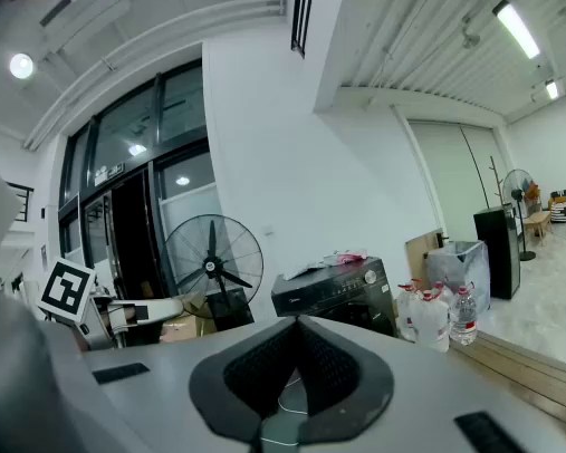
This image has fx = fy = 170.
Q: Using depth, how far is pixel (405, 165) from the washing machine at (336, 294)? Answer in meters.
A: 1.76 m
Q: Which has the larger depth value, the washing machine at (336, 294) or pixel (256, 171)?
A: pixel (256, 171)
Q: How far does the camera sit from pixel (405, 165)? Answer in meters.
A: 1.59 m
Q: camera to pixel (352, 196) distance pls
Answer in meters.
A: 1.54 m
